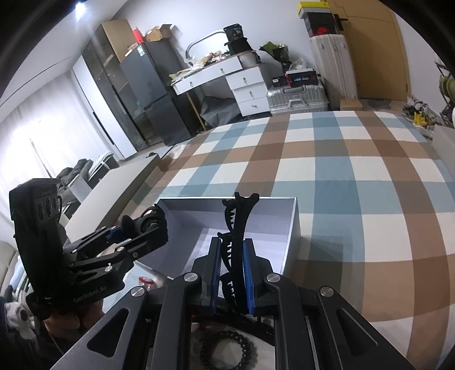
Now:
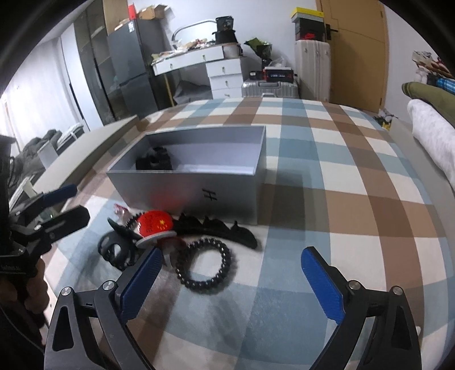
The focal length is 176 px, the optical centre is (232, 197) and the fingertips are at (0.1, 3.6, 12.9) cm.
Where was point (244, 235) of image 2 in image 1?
[266, 333]
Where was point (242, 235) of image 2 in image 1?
[263, 333]
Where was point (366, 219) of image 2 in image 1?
[407, 296]
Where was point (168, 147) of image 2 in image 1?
[189, 212]
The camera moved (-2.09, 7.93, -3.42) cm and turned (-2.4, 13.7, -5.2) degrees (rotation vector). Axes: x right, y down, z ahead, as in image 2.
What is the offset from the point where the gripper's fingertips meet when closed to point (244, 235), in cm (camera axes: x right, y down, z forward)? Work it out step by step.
In image 1: (266, 333)
Lens distortion: too large to triangulate
Depth ~ 15.6 cm
Right of the camera = (x - centre x) * depth / focal length = (244 - 232) * 15.6 / 176 = 1.1 cm
Down from the camera = (y - centre y) * depth / focal length = (235 - 197) * 15.6 / 176 = 3.4 cm
From the fingertips = (right, down, depth) - fingertips = (1.1, 3.4, 15.6) - (0.1, 3.6, 12.9) = (1.0, -0.2, 2.7) cm
Between the fingers? no
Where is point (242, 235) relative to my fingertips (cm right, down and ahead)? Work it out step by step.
In image 1: (263, 333)
Lens distortion: too large to triangulate
Depth ~ 15.7 cm
Right of the camera = (x - centre x) * depth / focal length = (242 - 232) * 15.7 / 176 = 0.9 cm
Down from the camera = (y - centre y) * depth / focal length = (235 - 197) * 15.7 / 176 = 3.4 cm
From the fingertips = (right, down, depth) - fingertips = (0.9, 3.4, 15.7) - (0.1, 3.6, 12.9) = (0.8, -0.2, 2.8) cm
Between the fingers? no
